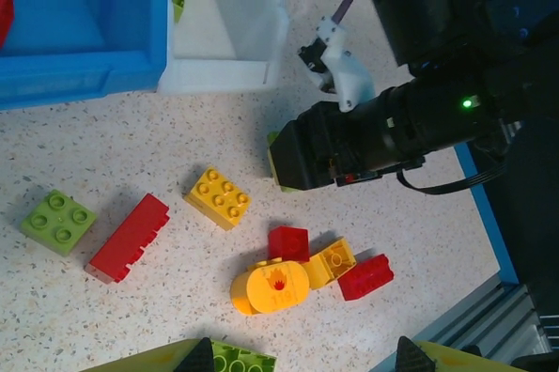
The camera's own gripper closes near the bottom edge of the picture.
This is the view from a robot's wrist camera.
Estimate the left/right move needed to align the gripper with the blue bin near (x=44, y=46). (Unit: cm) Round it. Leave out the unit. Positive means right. -20
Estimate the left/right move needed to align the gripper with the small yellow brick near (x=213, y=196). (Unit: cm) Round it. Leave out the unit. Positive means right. -8
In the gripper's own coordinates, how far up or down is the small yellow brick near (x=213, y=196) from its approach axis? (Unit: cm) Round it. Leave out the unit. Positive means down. 5
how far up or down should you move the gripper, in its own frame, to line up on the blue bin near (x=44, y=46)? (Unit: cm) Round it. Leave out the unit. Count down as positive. -7
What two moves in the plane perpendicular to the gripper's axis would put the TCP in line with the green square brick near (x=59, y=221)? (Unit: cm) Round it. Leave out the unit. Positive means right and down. (-16, 3)
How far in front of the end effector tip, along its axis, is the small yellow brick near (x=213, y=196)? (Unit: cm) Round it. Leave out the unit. 22
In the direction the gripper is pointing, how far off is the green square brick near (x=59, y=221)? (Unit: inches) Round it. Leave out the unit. 6
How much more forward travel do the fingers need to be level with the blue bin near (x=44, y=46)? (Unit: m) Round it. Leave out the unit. 0.24
